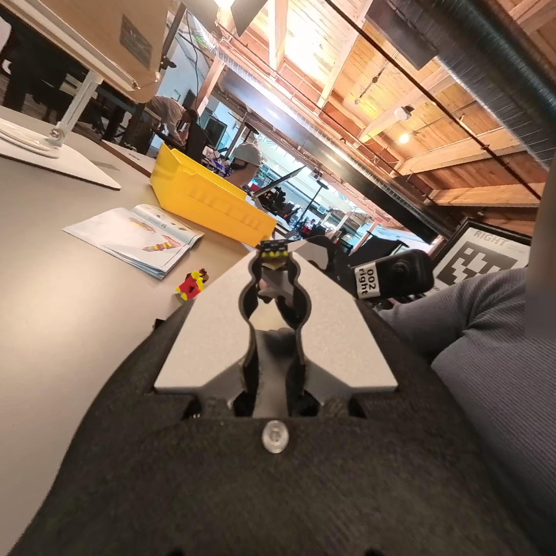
how far past the grey table near 60,316 is the point at 168,265, depth-wise
Give it in cm. Tell me briefly.
Answer: Roughly 13 cm farther from the camera.
Is it the point at 129,3 or the point at 168,380 that's farther from the camera? Answer in a sentence.
Answer: The more distant is the point at 129,3.
Estimate, in the real 3D scene, the distance from the point at 129,3 to the grey table near 60,316. Give it in cm. Tell me briefly.
Answer: About 51 cm apart.
What is the distance between the camera and the point at 438,159? Give it in cm. Tell me briefly.
Answer: Somewhere near 440 cm.
What is the depth separation between the point at 521,410 and the point at 93,69, the farther of the two? Give it in cm. Tell me briefly.
Answer: Around 12 cm deeper.
i need the depth for the point at 543,94
Give it in cm. Tell me briefly.
Answer: Estimated at 186 cm.
